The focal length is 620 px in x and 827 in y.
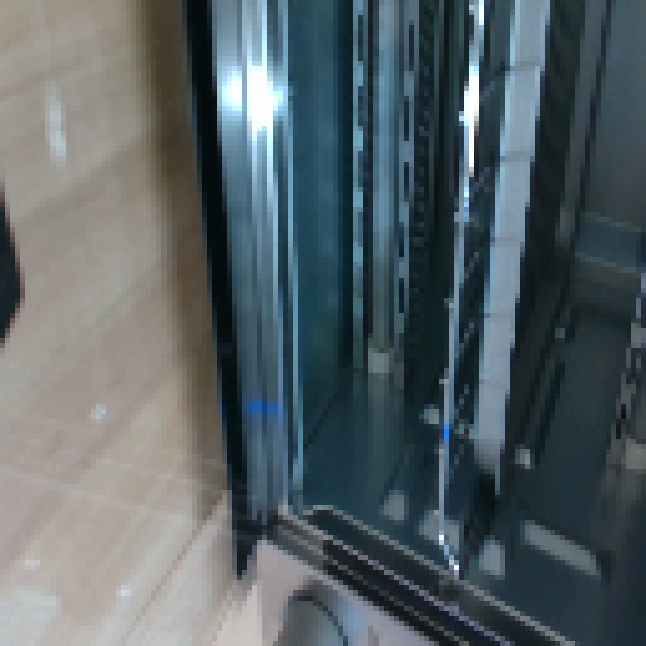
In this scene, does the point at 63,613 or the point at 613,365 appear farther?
the point at 613,365

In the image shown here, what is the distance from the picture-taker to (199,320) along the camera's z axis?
256 mm

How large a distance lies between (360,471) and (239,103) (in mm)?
143

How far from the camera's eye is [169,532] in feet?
0.860

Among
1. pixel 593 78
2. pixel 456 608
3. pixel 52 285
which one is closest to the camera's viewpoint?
pixel 52 285

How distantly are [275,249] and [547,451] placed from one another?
0.156 m

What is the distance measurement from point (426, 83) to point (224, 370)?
140mm

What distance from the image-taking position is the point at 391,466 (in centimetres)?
30.1

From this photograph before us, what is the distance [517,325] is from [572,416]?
87 mm

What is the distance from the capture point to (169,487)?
0.257m

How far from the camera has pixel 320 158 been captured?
28.9cm

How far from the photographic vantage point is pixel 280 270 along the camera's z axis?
0.256m

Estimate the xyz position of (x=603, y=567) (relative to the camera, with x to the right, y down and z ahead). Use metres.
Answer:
(0.117, 0.078, 0.264)

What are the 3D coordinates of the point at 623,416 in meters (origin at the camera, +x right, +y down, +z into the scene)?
(0.140, 0.033, 0.295)

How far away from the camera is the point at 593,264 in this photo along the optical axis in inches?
15.65

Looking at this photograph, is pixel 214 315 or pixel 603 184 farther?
pixel 603 184

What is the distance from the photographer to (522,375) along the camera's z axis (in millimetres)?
329

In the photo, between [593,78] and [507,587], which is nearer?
[507,587]

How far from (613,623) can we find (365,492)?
0.108 meters

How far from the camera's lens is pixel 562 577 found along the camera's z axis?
0.262m

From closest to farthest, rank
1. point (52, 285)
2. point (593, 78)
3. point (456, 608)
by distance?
1. point (52, 285)
2. point (456, 608)
3. point (593, 78)

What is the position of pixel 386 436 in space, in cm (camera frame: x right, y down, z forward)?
(3.1, 4.3, 31.3)

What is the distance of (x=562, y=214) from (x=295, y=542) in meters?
0.235
